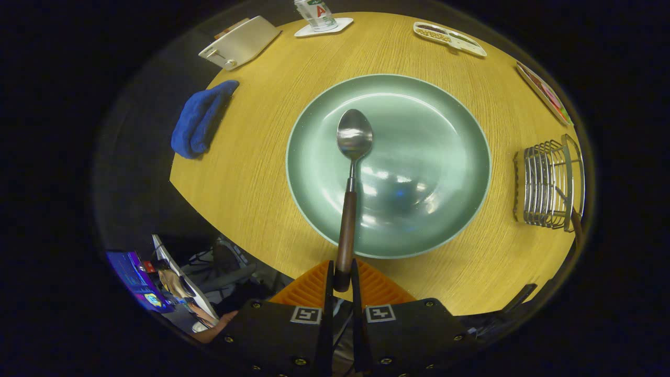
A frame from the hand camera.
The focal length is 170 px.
depth of the spoon seen at column 349, row 183
Report lengths in cm.
=> 16.3 cm
depth of the green plate seen at column 456, row 130
Report lengths in cm.
=> 14.2 cm
depth of point column 426, row 107
Report lengths in cm.
=> 15.2 cm
depth of point column 250, row 312
Report lengths in cm.
=> 5.5 cm
depth of point column 420, row 291
Report lengths in cm.
=> 15.7 cm
depth of point column 304, row 88
Report lengths in cm.
=> 20.9 cm
Please tell me the depth of point column 436, row 93 as seen from the camera. Report lengths in cm.
=> 13.3 cm
camera to point column 439, row 133 distance pls
Report lengths in cm.
=> 15.2 cm
